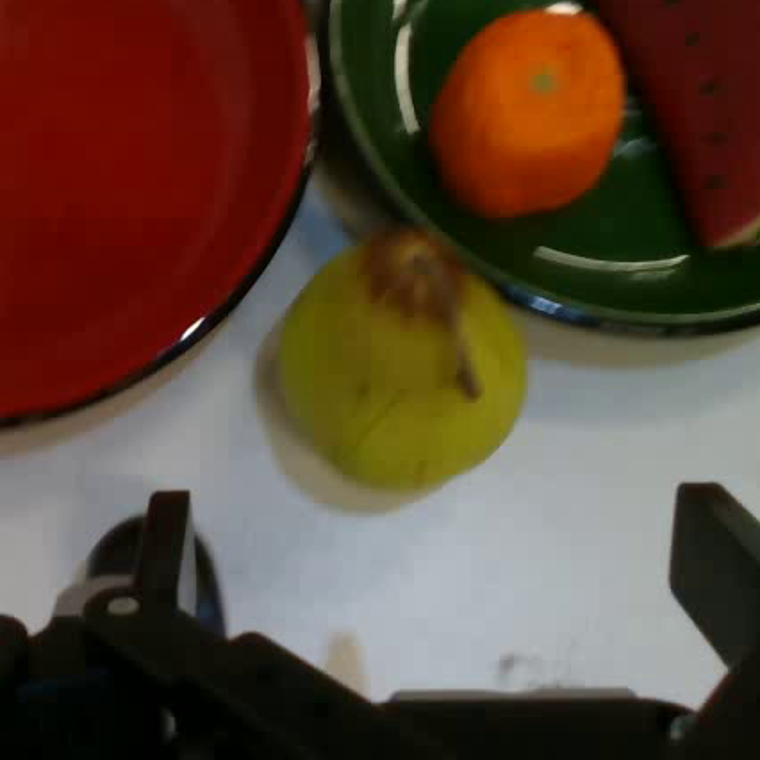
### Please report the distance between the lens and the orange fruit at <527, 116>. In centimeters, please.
About 35.7cm

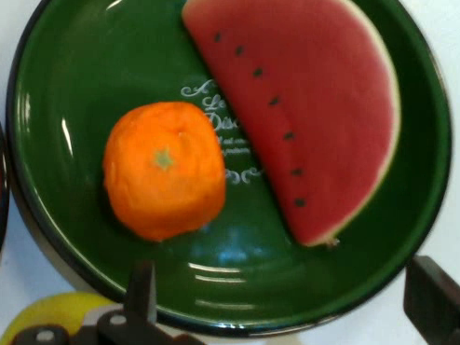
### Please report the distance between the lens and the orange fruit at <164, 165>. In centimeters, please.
About 25.0cm

